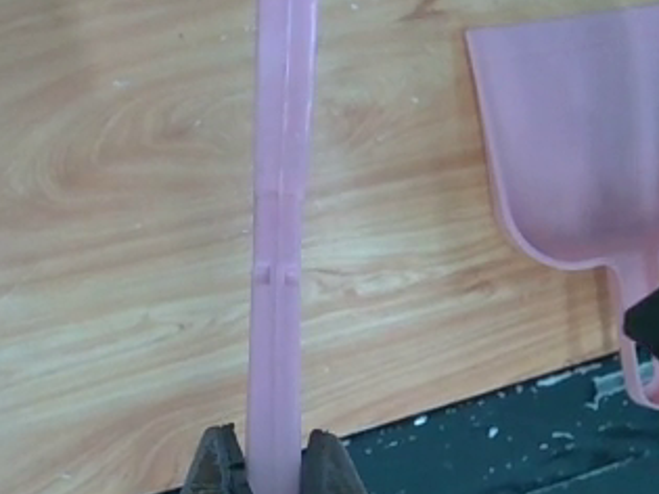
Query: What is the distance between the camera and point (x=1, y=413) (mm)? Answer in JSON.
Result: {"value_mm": 419}
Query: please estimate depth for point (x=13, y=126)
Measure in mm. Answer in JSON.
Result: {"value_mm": 404}
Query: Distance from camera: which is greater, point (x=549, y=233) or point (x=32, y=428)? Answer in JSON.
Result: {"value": "point (x=549, y=233)"}
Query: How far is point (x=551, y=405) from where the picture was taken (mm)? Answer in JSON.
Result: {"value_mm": 504}
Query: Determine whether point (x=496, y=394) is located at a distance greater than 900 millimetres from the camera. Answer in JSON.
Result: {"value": false}
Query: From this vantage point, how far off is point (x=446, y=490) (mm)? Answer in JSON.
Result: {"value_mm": 491}
